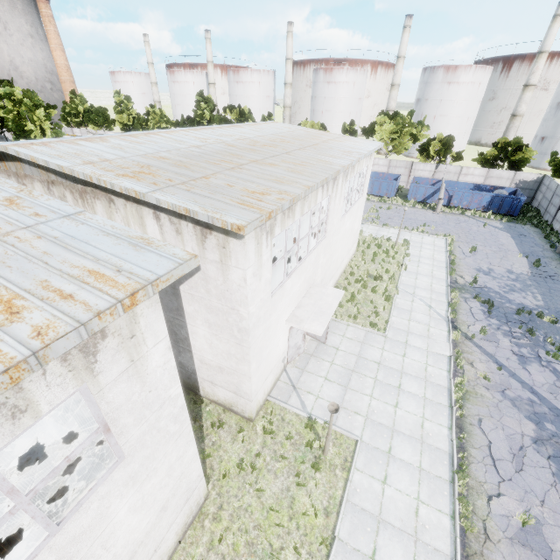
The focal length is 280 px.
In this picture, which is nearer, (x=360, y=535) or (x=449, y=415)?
(x=360, y=535)

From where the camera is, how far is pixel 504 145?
37.1 meters

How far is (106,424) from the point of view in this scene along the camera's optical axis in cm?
436

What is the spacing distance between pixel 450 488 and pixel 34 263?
12290mm

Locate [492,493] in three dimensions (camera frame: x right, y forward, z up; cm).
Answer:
(671, 885, -676)

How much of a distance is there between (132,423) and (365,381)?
10.0 metres

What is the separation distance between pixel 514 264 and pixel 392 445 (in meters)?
20.0

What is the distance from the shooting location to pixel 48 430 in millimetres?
10039

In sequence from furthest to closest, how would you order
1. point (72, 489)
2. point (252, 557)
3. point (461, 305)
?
1. point (461, 305)
2. point (72, 489)
3. point (252, 557)

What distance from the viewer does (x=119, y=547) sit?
5.34m

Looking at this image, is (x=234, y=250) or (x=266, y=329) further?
(x=266, y=329)

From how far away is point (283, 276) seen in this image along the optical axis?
980cm

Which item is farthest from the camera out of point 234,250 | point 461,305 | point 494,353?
point 461,305

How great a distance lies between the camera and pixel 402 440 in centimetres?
1019

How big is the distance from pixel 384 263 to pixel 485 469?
14325mm

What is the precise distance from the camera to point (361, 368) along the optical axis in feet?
42.3

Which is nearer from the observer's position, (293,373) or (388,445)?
(388,445)

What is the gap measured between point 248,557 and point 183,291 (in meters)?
7.45

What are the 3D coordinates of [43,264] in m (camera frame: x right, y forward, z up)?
(-3.29, 3.89, 0.21)

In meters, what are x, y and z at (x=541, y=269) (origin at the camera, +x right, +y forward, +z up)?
(19.92, 21.36, 0.83)

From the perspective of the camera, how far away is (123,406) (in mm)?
4512

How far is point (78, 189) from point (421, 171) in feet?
139

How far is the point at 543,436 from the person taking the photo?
1046 centimetres
